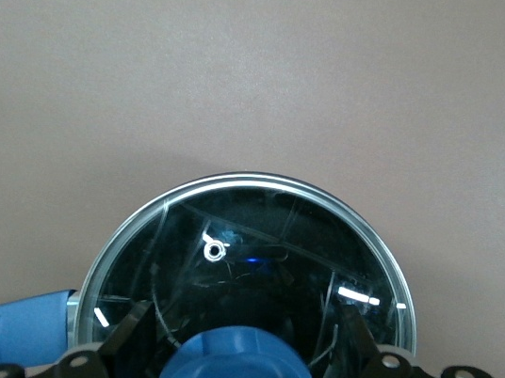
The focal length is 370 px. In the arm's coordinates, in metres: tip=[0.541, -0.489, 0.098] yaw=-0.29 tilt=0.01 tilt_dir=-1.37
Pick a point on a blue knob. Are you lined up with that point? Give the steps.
Blue knob: pixel (238, 361)
Where the gripper would land: (247, 315)
Offset right in the image ≈ -0.001 m
Offset up in the image ≈ -0.002 m
Image right, in the arm's axes = (cos(yaw), sin(yaw)) = (cos(-0.29), sin(-0.29)) = (0.958, -0.286)
Image up, in the arm's axes = (-sin(yaw), cos(yaw)) = (0.286, 0.958)
Move = offset right · image right + offset up · image up = -0.001 · (0.958, -0.286) + (-0.002) · (0.286, 0.958) = (-0.002, -0.002) m
Goal = tip + move = (0.541, -0.489) + (-0.002, -0.002) = (0.539, -0.491) m
Length of the move = √((-0.002)² + (-0.002)²) = 0.003 m
Lined up (within 0.02 m)? 0.003 < 0.02, so yes
